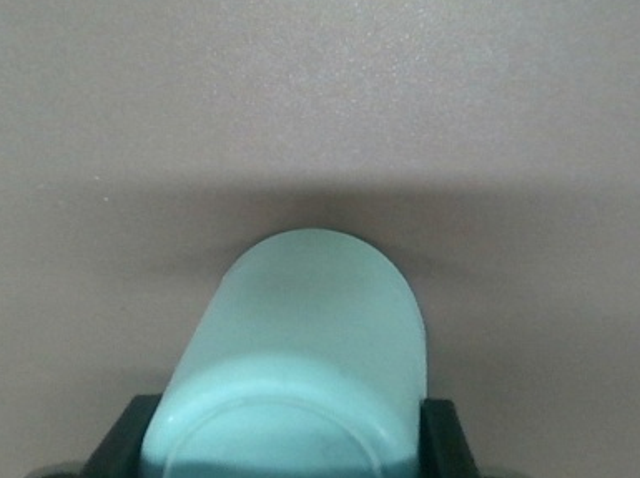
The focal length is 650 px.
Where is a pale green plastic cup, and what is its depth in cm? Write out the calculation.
Position in the image: (278, 458)
Edge pixels: (157, 410), (418, 410)
Size in pixels = 418 - 157 = 261 px
Actual size ≈ 5.3 cm
Depth = focal length × actual size / size in pixels = 650 × 5.3 / 261 = 13.2 cm
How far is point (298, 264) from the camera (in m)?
0.174
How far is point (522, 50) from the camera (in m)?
0.192
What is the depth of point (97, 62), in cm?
20.0
